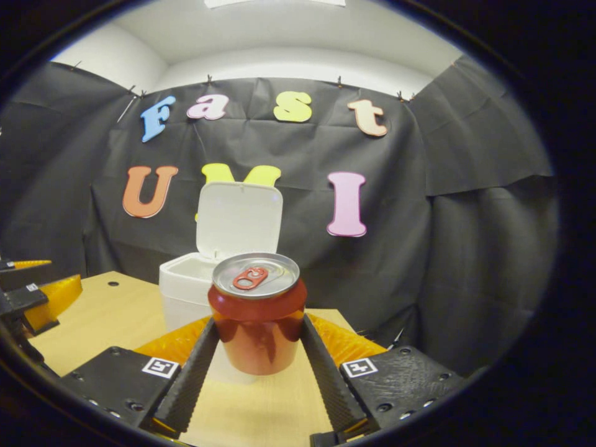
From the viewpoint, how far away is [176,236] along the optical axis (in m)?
0.74

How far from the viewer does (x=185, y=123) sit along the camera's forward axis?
0.81m

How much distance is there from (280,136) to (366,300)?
3.053ft

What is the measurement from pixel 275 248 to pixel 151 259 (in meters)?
0.69

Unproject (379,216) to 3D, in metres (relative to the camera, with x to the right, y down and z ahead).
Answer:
(0.358, -0.034, 0.809)

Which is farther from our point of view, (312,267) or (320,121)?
(320,121)

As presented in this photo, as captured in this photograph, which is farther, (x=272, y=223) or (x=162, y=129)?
(x=162, y=129)

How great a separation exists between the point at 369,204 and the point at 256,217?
1.796ft

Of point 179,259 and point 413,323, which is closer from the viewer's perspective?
point 179,259

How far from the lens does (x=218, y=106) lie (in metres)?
0.84

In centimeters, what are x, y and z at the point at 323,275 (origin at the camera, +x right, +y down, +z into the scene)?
(11.2, 24.0, 78.9)

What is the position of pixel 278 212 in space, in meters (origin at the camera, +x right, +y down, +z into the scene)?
(-0.043, -0.029, 0.439)

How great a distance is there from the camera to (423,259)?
2.583 ft

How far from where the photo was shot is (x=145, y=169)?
750 millimetres

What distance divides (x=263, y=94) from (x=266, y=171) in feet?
1.86

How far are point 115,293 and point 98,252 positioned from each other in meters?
0.43

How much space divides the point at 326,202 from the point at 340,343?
2.435ft

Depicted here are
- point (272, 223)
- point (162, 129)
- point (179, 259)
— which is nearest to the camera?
point (179, 259)

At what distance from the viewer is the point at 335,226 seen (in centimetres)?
78.8

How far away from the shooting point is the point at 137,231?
707 millimetres

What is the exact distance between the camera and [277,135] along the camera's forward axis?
0.85 meters

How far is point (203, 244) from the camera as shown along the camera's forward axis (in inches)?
16.81

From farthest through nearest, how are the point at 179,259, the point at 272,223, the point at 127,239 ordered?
1. the point at 127,239
2. the point at 272,223
3. the point at 179,259
